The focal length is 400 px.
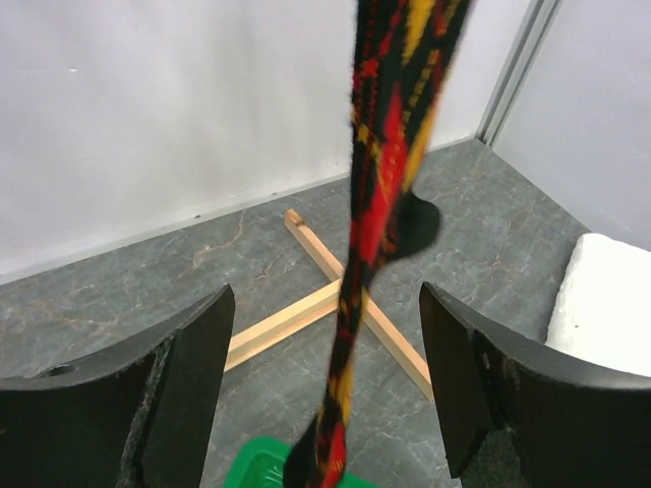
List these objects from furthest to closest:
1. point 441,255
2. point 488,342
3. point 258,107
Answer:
point 441,255 → point 258,107 → point 488,342

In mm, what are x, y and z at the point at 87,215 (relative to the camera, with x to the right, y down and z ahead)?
(-274, -34, 445)

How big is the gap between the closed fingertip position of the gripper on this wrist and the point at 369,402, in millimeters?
265

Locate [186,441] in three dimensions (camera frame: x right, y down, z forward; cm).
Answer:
(-3.7, 5.0, 10.1)

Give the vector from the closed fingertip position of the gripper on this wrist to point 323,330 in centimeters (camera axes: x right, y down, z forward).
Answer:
(-0.6, 7.2, 27.1)

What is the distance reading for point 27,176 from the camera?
38.6 cm

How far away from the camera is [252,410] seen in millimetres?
363

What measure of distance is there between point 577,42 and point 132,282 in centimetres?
64.8

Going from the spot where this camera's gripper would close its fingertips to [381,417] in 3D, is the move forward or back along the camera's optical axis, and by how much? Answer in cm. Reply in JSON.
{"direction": "forward", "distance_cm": 21.9}

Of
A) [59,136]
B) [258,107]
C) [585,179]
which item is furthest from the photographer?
[585,179]

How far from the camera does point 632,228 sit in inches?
21.74

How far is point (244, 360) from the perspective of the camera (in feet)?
1.249

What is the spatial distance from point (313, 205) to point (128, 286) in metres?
0.245

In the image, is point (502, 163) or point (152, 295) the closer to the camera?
point (152, 295)

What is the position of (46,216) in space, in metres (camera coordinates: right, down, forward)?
(-0.306, -0.031, 0.422)

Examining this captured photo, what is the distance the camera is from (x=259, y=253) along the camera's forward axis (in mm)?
481

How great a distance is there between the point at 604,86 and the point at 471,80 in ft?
0.576

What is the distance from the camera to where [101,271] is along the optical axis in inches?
17.49

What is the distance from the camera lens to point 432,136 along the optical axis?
64.8 cm

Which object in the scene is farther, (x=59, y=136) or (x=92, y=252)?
(x=92, y=252)

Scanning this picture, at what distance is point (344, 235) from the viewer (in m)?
0.512

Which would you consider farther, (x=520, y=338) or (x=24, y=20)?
(x=24, y=20)

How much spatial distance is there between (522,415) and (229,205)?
0.495m

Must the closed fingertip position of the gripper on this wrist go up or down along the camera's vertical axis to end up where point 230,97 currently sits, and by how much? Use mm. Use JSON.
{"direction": "up", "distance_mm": 182}

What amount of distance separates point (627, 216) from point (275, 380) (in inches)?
20.77

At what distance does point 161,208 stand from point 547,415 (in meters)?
0.496

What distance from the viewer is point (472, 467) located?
0.313ft
